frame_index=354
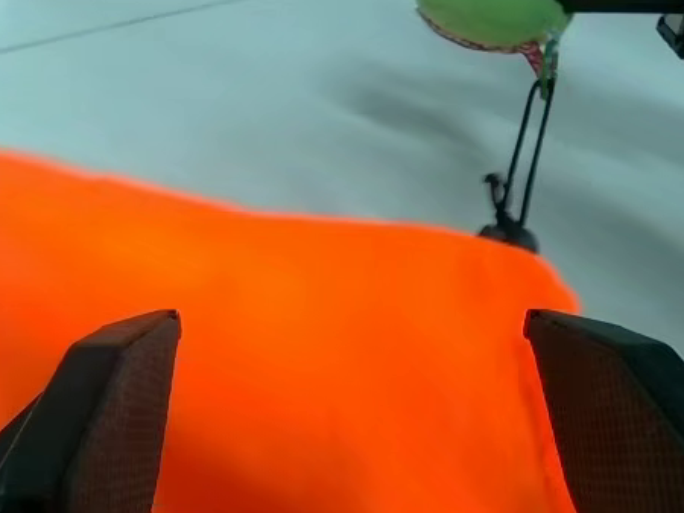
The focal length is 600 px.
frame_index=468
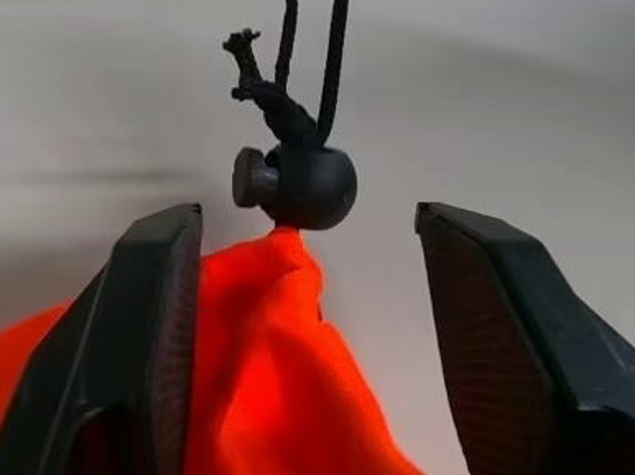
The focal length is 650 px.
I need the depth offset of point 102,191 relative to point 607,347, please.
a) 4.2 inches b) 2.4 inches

b

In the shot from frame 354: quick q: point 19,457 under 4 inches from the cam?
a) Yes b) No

a

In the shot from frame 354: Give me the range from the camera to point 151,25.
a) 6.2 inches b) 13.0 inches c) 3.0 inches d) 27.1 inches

b

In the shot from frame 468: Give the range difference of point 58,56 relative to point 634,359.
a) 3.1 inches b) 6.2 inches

a

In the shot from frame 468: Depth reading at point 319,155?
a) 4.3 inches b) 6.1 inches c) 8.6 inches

a

